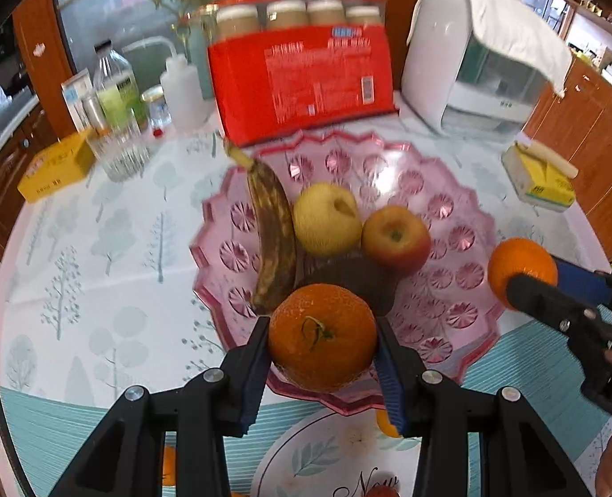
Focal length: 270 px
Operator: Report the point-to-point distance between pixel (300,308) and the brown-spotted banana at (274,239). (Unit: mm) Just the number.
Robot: 139
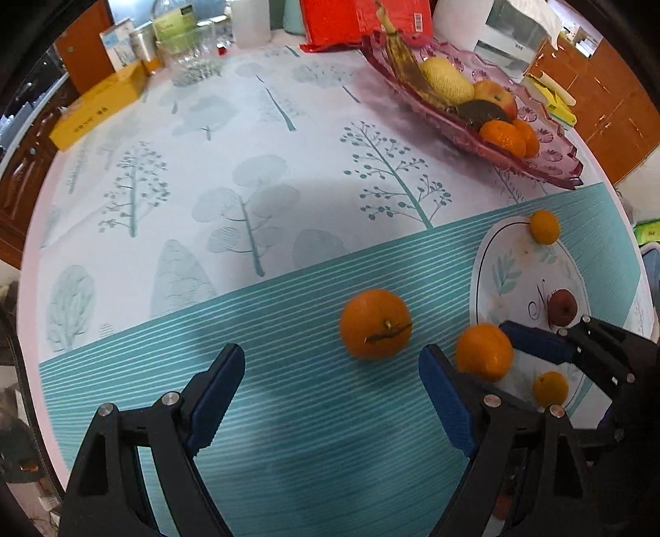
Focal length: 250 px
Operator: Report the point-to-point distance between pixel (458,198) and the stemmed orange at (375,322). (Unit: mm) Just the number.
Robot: 148
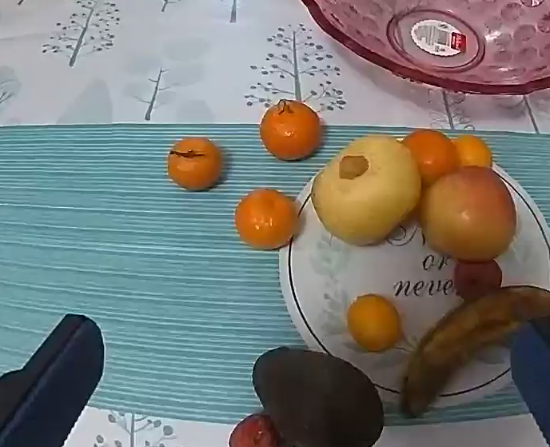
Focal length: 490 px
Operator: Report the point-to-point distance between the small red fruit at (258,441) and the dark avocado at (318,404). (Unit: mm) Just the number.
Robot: 45
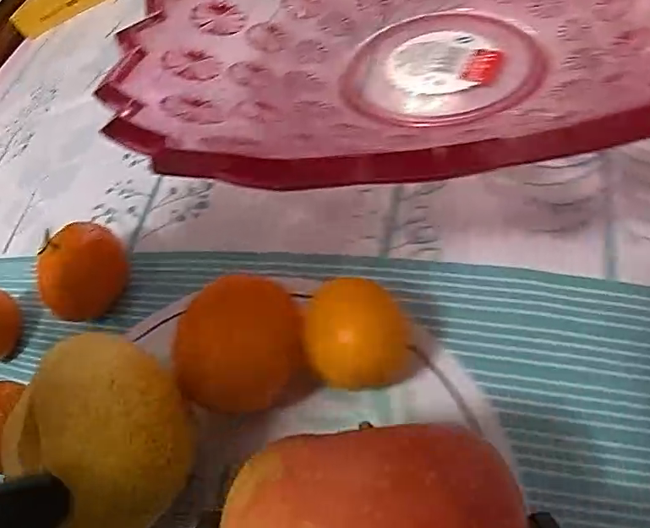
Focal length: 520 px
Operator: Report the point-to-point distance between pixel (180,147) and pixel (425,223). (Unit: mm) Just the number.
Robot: 93
